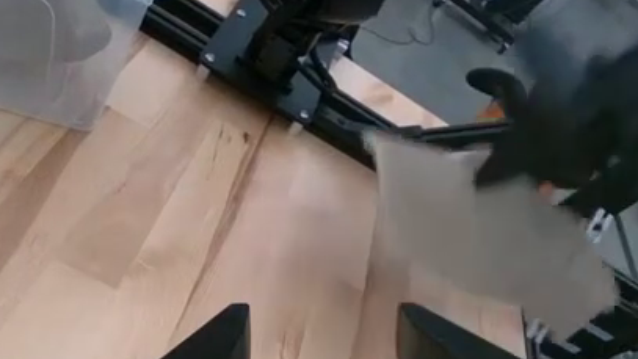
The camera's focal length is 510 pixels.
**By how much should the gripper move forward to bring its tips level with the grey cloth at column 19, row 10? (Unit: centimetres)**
23.8

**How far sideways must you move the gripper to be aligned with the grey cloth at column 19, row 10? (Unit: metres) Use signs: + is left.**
0.169

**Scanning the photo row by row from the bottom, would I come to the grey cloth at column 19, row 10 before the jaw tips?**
no

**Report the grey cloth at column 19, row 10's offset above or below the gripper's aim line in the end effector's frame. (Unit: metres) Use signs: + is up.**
0.084

